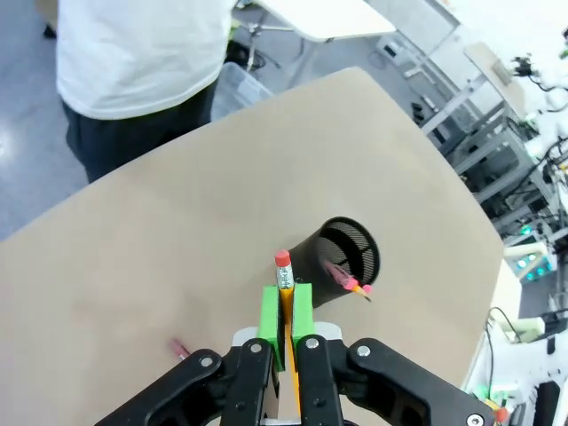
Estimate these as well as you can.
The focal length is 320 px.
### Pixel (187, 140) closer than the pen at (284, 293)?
No

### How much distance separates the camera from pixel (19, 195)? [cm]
106.5 cm

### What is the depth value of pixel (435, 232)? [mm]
574 mm

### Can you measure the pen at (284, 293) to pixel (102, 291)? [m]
0.250 m

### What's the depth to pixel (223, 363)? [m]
0.102 m

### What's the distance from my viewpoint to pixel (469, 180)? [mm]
2152 mm

